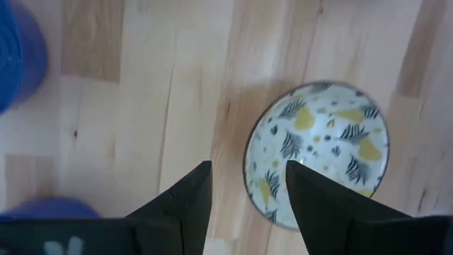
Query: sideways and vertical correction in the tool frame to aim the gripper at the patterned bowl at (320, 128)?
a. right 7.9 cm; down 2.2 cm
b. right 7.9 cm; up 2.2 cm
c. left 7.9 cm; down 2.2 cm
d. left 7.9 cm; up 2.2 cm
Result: a.
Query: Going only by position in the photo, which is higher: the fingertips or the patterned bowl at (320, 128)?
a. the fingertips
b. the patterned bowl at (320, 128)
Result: b.
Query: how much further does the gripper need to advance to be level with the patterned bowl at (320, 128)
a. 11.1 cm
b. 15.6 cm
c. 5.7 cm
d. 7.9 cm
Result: a.
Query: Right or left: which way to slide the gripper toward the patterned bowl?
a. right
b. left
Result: a.
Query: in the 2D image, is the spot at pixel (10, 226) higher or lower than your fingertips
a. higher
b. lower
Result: b.
